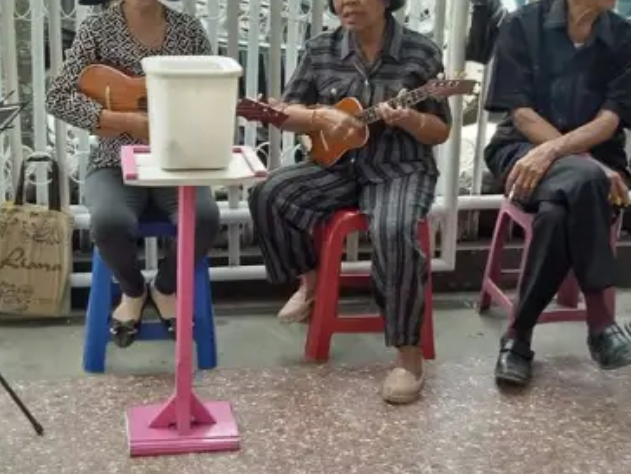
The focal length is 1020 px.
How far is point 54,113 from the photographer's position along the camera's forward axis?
9.46 feet

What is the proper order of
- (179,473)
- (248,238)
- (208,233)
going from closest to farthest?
(179,473)
(208,233)
(248,238)

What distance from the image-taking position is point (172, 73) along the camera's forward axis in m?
2.19

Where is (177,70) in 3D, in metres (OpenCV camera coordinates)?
(-0.30, -0.36, 2.20)

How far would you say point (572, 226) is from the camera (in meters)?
2.94

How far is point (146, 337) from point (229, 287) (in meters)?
0.51

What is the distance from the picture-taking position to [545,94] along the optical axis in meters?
3.15

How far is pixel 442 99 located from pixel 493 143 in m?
0.32

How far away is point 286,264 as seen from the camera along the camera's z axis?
10.3 feet

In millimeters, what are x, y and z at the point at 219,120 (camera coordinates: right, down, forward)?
(-215, -259, 2262)

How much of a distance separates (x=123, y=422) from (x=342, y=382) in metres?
0.65

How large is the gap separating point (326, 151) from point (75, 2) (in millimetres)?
907

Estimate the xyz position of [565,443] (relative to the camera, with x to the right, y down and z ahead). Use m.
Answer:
(0.64, 0.53, 2.68)

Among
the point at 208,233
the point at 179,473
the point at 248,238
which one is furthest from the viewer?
the point at 248,238

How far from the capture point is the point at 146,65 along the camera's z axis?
2236 mm

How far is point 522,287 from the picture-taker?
119 inches

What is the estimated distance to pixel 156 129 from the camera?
7.48 ft

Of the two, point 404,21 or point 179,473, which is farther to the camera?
point 404,21

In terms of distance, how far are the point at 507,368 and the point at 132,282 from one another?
43.5 inches

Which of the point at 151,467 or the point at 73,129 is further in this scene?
the point at 73,129

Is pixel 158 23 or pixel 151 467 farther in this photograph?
pixel 158 23

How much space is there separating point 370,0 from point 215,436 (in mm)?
1284

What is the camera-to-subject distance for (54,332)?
3.19m
